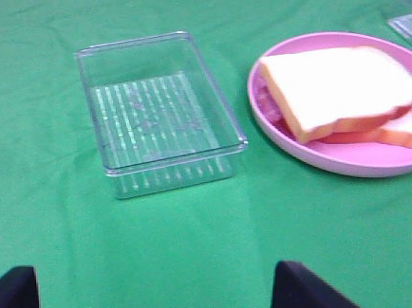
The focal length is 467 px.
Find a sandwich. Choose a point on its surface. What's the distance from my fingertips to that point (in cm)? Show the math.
Where the fingertips would meet: at (152, 296), depth ≈ 12.1 cm
Sandwich: at (339, 93), depth ≈ 46.1 cm
Forward = object depth − fingertip depth = 46.1 − 12.1 = 34.0 cm
Right of the fingertips ≈ 18.3 cm
Down from the fingertips ≈ -11.0 cm
Straight-line distance = √(forward² + right² + down²) = √(34.0² + 18.3² + (-11.0)²) = 40.1 cm
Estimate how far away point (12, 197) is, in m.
0.45
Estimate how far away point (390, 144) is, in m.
0.47
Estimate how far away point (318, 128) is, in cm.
43.8
